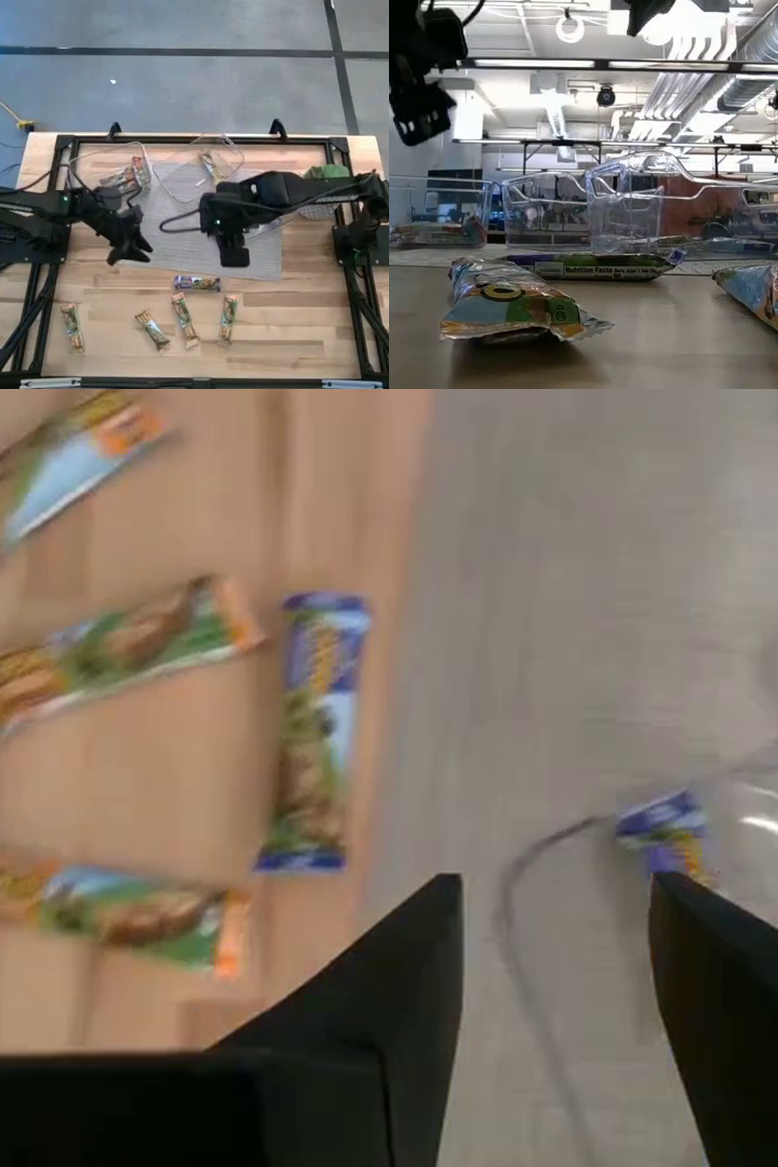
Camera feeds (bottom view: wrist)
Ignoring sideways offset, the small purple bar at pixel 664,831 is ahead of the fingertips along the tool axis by 22.0 centimetres.
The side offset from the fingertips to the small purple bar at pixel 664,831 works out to 7.5 centimetres right.
